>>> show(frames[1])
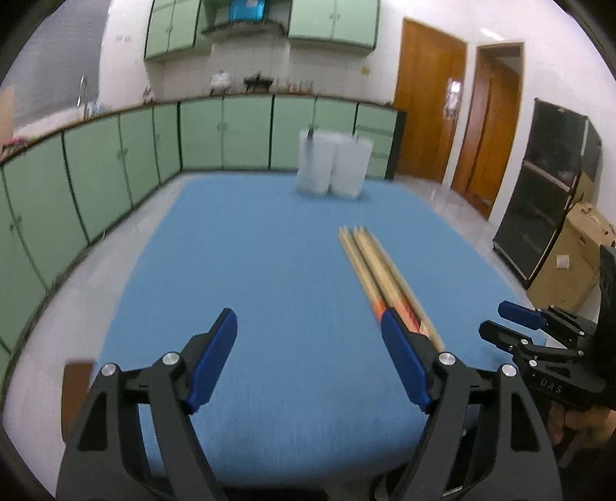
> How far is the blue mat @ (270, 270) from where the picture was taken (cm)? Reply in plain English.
Seen from the camera, the blue mat @ (270, 270) lies at a depth of 28.6 cm.
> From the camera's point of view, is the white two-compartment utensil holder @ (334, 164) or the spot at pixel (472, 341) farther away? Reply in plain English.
Measured from the camera, the farther of the spot at pixel (472, 341) and the white two-compartment utensil holder @ (334, 164) is the white two-compartment utensil holder @ (334, 164).
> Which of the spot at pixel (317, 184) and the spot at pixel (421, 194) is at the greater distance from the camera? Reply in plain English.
For the spot at pixel (317, 184) versus the spot at pixel (421, 194), the deeper object is the spot at pixel (421, 194).
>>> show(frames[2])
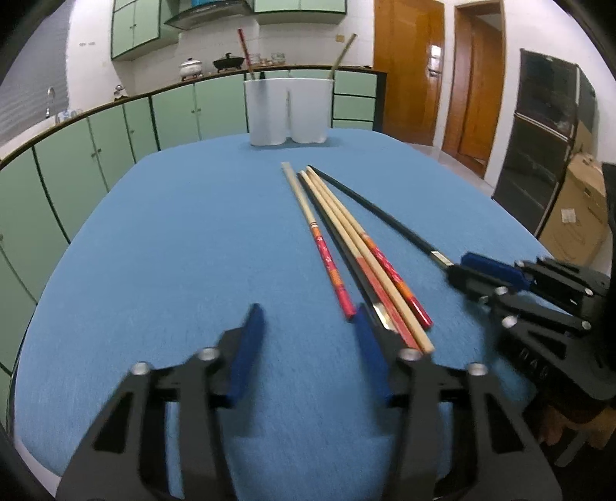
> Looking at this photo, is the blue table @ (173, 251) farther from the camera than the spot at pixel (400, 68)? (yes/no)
No.
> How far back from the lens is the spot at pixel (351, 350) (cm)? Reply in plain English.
The scene depth at the spot at pixel (351, 350) is 11.1 cm.
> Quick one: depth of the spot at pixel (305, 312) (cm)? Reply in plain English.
The spot at pixel (305, 312) is at a depth of 12.9 cm.
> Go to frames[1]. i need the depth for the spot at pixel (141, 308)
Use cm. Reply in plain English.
The spot at pixel (141, 308) sits 20.9 cm from the camera.
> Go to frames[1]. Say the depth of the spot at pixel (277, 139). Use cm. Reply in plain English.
The camera is separated from the spot at pixel (277, 139) by 195.9 cm.
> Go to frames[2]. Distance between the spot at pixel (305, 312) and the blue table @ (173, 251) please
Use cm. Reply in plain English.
distance from the spot at pixel (305, 312) to the blue table @ (173, 251) is roughly 11.9 cm
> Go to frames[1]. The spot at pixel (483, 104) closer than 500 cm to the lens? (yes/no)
Yes.
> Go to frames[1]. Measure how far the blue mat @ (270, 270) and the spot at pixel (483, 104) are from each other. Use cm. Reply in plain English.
In the real scene, the blue mat @ (270, 270) and the spot at pixel (483, 104) are separated by 325.7 cm, point to point.
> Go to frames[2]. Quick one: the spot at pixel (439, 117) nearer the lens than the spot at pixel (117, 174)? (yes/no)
No.
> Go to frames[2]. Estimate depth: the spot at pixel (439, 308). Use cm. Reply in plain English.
The estimated depth of the spot at pixel (439, 308) from the camera is 12.9 cm.
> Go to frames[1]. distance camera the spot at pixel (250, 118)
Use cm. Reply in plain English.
By my estimate, the spot at pixel (250, 118) is 183.0 cm from the camera.
